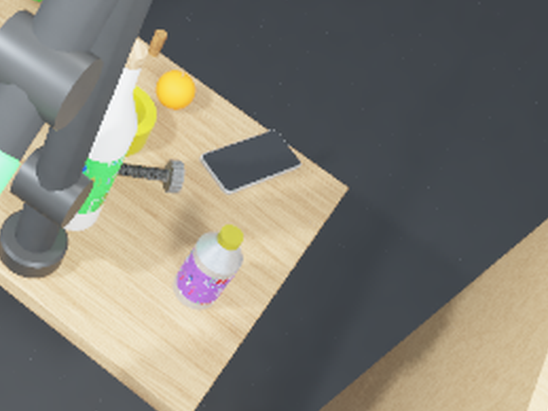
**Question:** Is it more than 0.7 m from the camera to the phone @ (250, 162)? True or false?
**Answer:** True.

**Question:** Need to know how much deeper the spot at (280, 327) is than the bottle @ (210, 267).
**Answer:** 1.023 m.

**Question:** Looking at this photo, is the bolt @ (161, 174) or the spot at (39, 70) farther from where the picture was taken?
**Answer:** The bolt @ (161, 174).

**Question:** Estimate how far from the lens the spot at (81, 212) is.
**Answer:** 1.061 m.

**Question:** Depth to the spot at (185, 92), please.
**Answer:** 1.262 m.

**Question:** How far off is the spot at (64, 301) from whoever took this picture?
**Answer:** 1.023 m.

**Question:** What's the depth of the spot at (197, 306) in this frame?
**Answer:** 1.094 m.

